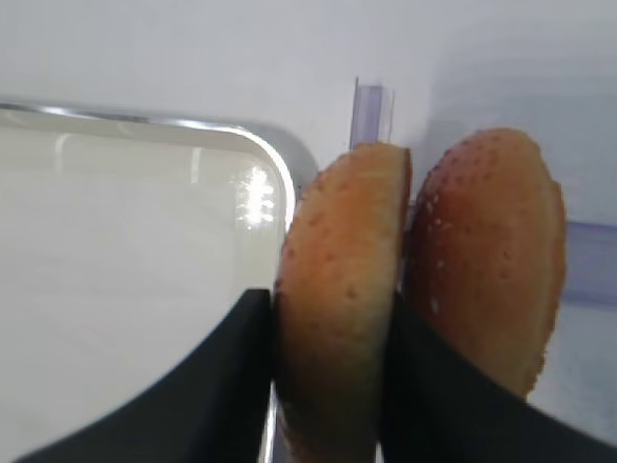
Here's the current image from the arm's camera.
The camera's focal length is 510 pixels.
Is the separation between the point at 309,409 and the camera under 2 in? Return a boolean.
false
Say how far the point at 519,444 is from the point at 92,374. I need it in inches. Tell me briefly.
Just about 9.5 in.
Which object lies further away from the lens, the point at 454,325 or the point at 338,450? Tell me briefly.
The point at 454,325, by depth.
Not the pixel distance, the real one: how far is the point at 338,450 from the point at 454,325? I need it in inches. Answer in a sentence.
My estimate is 1.9 in.
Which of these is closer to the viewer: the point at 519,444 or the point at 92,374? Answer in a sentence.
The point at 519,444 is closest.
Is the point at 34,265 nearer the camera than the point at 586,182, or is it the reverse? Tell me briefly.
The point at 586,182, I think.
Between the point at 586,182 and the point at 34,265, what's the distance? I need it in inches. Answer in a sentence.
It's about 9.9 in.
